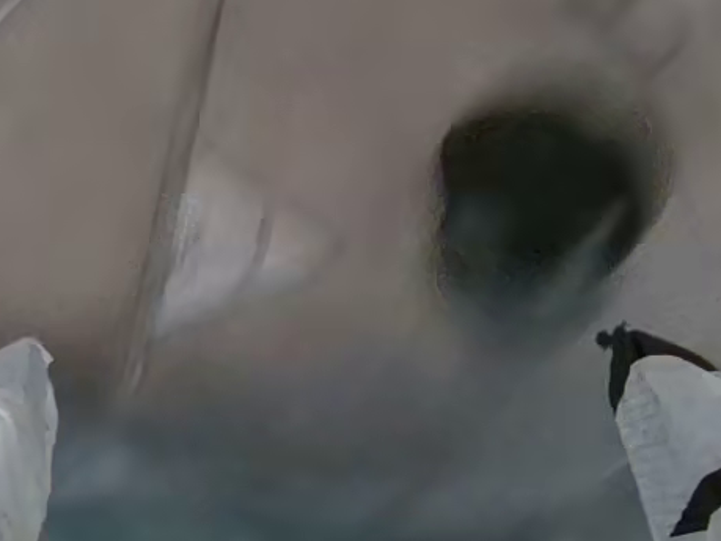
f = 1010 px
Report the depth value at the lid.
0.229 m.

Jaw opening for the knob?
0.045 m.

